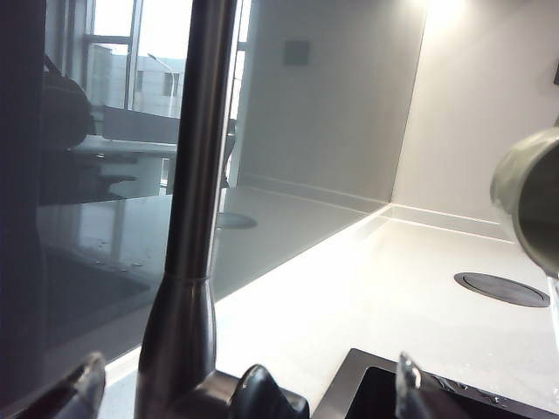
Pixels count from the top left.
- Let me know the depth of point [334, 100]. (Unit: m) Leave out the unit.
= 0.657
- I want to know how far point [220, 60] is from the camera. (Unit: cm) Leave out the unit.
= 18.8
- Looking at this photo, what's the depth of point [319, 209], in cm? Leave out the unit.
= 68.2
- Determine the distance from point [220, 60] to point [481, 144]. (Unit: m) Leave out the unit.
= 1.134
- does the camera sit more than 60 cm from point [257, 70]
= No.
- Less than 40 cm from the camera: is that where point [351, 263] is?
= No.
